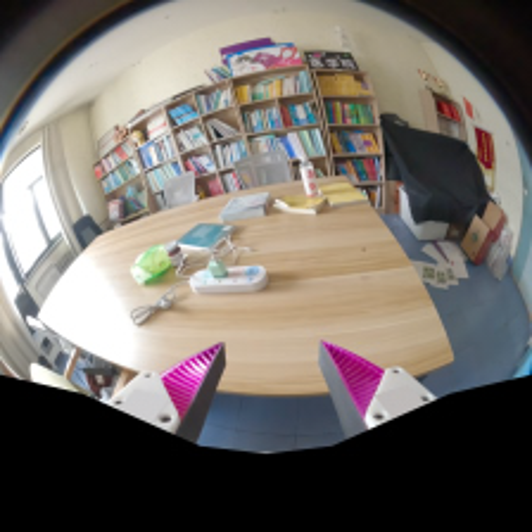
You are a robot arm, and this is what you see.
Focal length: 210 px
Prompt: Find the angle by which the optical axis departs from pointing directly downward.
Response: Approx. 53 degrees.

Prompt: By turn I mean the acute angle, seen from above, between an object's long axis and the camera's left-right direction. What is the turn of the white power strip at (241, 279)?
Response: Approx. 7 degrees.

